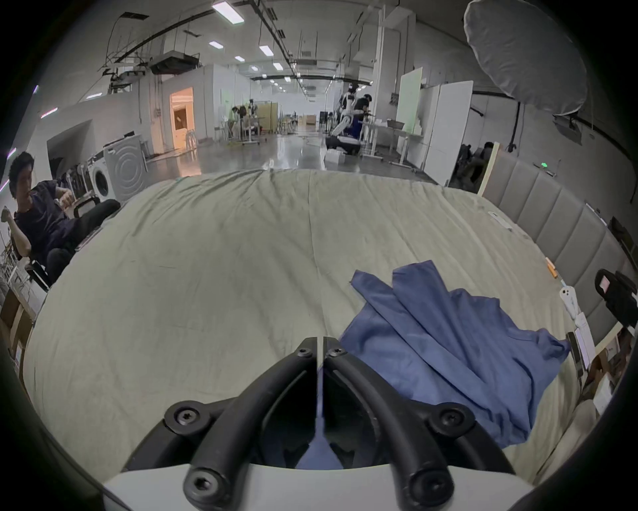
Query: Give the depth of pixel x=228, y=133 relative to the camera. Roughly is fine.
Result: 193 inches.
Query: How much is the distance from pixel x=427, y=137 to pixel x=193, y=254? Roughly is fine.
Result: 153 inches.
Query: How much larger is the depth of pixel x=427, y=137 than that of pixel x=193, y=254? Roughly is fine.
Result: 92 inches.
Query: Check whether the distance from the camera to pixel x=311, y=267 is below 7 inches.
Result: No.
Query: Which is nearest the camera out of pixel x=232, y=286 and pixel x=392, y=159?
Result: Pixel x=232, y=286.
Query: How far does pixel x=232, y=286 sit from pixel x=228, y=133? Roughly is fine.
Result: 268 inches.
